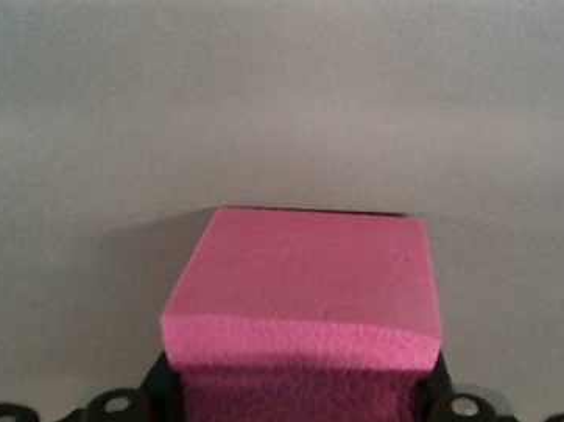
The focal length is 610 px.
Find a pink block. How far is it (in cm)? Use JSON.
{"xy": [299, 323], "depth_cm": 12.1}
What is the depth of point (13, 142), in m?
0.170
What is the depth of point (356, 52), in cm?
16.9
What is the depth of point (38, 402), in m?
0.192
